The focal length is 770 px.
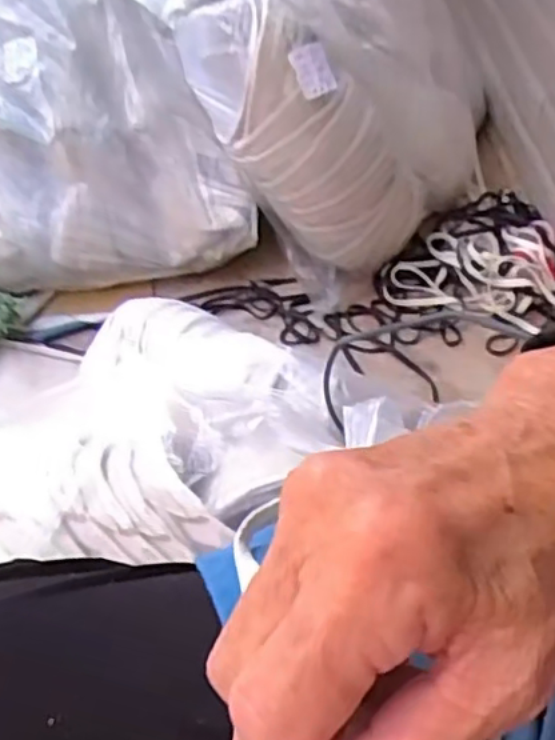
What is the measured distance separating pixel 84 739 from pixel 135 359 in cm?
56.9

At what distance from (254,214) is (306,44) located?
203 millimetres

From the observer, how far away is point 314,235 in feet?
3.187

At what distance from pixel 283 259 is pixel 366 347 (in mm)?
181

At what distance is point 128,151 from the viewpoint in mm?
1017

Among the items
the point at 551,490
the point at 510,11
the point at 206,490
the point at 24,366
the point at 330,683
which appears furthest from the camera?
the point at 510,11

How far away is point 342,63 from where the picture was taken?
3.041 feet

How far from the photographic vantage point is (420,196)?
1038mm

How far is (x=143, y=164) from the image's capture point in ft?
3.335

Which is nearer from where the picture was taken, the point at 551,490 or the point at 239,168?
the point at 551,490

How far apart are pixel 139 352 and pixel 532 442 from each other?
0.621m

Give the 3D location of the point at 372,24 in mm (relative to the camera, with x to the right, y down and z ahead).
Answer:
(120, -425, 1032)

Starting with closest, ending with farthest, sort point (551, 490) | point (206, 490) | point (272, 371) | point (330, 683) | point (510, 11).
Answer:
point (330, 683)
point (551, 490)
point (206, 490)
point (272, 371)
point (510, 11)

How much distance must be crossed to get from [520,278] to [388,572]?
0.903m

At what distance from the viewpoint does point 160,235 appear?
1017 mm

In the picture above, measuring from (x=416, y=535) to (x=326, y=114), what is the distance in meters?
0.833

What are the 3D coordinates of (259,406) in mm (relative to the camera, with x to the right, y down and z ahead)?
(-14, 30, 628)

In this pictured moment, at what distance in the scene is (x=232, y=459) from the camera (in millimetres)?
600

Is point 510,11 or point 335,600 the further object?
point 510,11

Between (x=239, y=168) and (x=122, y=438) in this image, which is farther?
(x=239, y=168)

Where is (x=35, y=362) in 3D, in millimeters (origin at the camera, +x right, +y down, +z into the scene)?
(-300, -7, 975)

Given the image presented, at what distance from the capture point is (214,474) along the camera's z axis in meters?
0.595

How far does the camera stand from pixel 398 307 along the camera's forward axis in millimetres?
1005
